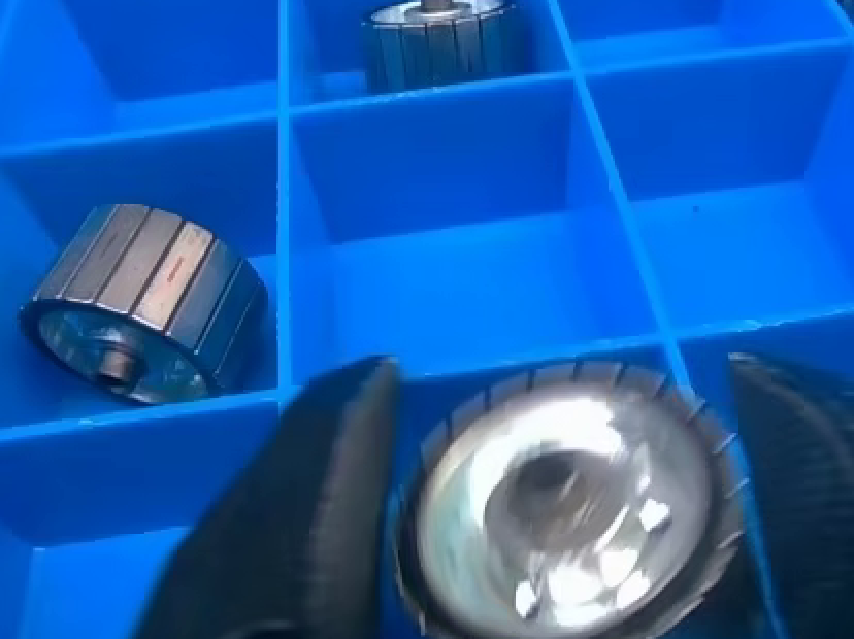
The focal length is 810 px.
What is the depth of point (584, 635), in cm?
7.7
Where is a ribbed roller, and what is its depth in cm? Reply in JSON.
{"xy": [147, 304], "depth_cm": 11.6}
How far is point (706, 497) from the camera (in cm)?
8.1
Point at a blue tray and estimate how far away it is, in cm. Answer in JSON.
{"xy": [714, 170], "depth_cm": 15.7}
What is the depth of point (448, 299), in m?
0.15
